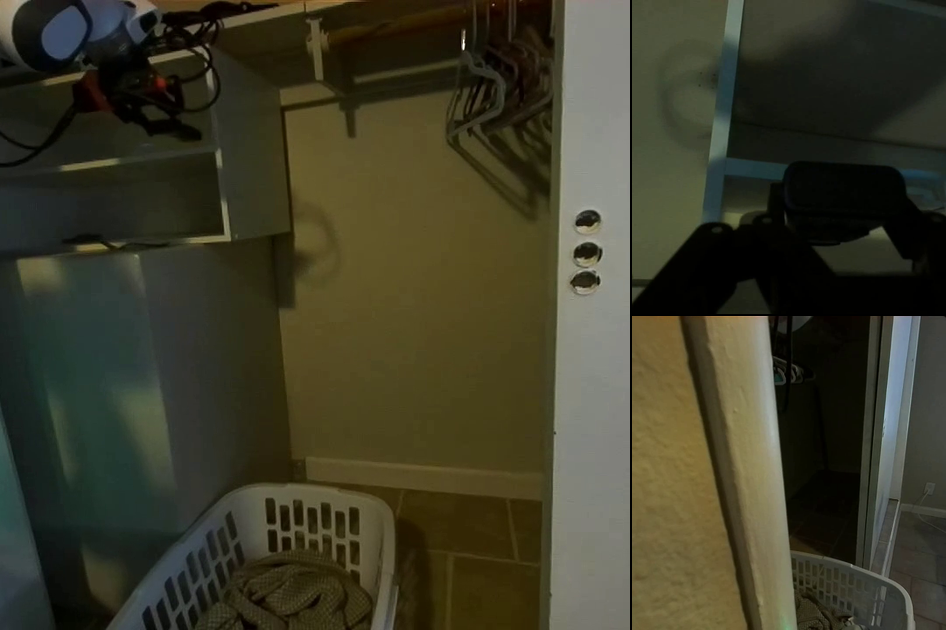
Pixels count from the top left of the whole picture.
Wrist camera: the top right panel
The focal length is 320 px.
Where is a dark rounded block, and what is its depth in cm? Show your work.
Location: (843, 188)
Edges: (784, 186), (906, 194)
Size in the image = sqrt((906 - 784)^2 + (194 - 186)^2) = 122 px
Real size ≈ 5.1 cm
Depth = focal length * real size / size in the image = 320 * 5.1 / 122 = 13.4 cm
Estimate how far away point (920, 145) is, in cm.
72.1
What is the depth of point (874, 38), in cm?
36.4
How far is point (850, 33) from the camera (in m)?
0.36
